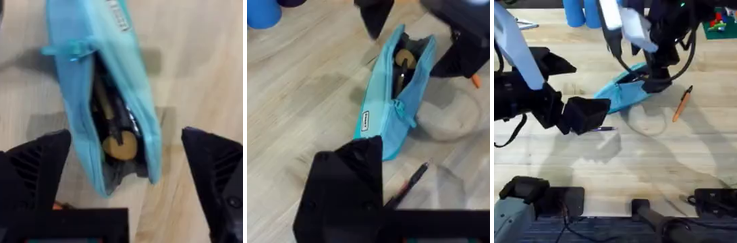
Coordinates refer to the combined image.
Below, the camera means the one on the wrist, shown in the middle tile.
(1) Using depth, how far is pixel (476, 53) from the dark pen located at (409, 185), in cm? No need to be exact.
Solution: 23 centimeters.
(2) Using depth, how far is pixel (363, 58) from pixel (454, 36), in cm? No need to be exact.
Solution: 19 centimeters.
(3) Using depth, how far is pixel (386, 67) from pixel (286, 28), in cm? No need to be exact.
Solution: 26 centimeters.
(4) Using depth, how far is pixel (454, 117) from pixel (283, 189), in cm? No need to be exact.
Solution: 32 centimeters.
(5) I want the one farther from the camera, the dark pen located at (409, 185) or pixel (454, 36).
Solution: Pixel (454, 36).
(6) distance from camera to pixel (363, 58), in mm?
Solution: 482 millimeters.
